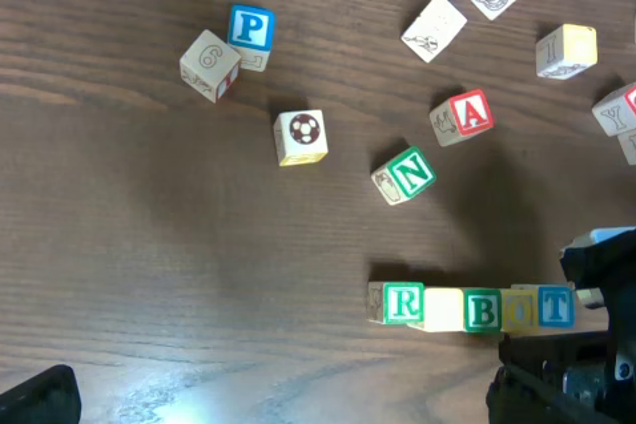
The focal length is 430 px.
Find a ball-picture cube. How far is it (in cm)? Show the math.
Pixel: (298, 125)
Edges: (297, 112), (303, 162)
Span in the image = sqrt((303 - 297)^2 + (162 - 112)^2) = 50 px
True span ≈ 3.4 cm
Depth = focal length * true span / span in the image = 430 * 3.4 / 50 = 29.2 cm
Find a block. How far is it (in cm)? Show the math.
Pixel: (210, 61)
Edges: (194, 87), (227, 45)
Span in the image = sqrt((227 - 194)^2 + (87 - 45)^2) = 53 px
True span ≈ 3.6 cm
Depth = focal length * true span / span in the image = 430 * 3.6 / 53 = 29.2 cm
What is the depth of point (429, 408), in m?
0.328
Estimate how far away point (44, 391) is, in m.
0.086
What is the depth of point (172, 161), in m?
0.310
